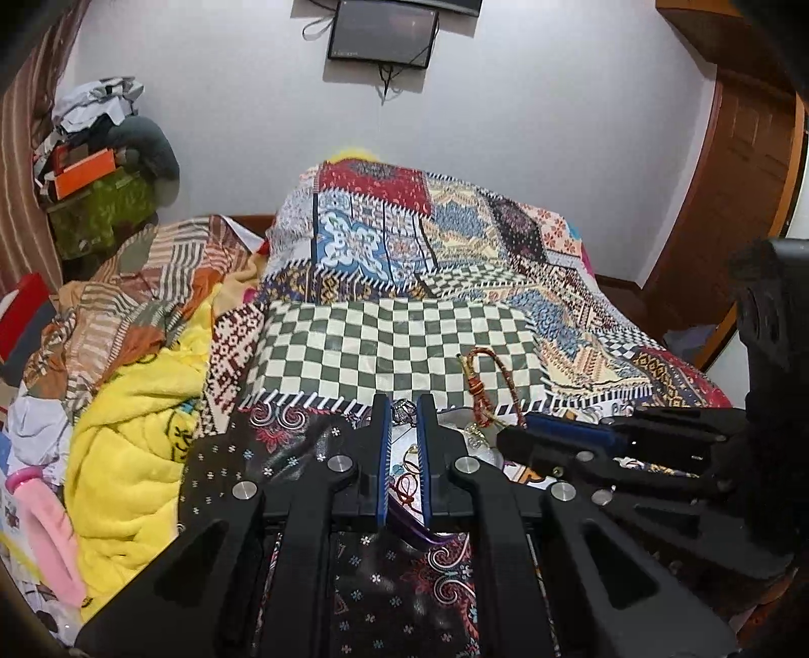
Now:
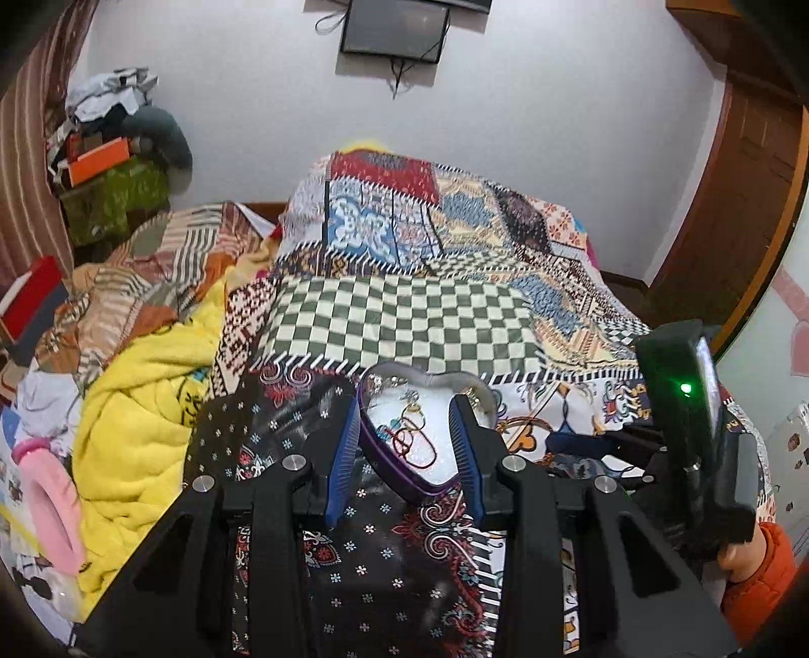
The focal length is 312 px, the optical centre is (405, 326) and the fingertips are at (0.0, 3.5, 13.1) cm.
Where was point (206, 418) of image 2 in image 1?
[197, 458]
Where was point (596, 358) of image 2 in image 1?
[601, 379]
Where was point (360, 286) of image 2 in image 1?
[353, 313]
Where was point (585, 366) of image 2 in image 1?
[591, 388]
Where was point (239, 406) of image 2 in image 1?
[230, 450]
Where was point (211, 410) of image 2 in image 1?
[201, 450]
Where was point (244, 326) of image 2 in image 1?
[232, 356]
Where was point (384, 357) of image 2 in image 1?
[382, 391]
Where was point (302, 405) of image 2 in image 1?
[297, 449]
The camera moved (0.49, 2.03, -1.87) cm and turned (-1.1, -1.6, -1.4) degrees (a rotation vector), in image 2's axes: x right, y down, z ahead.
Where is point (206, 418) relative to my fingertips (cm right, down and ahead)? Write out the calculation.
Same point in image 1: (197, 458)
Lens distortion: too large to triangulate
Depth by eye ≈ 22.1 cm
Right of the camera ≈ -17.3 cm
Down from the camera ≈ 8.0 cm
Offset = (right, down, depth) - fingertips = (-17.3, 8.0, 22.1) - (0.0, 3.5, 13.1) = (-17.3, 4.5, 9.0) cm
Would closing now pinch that exact spot? no
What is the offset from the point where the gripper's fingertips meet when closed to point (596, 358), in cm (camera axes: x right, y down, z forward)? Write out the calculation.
Same point in image 1: (601, 379)
Lens distortion: too large to triangulate
Depth by eye ≈ 29.0 cm
Right of the camera ≈ 20.6 cm
Down from the camera ≈ 3.5 cm
Offset = (right, down, depth) - fingertips = (20.6, 3.5, 29.0) - (0.0, 3.5, 13.1) = (20.6, 0.0, 15.9) cm
Would closing now pinch that exact spot? no
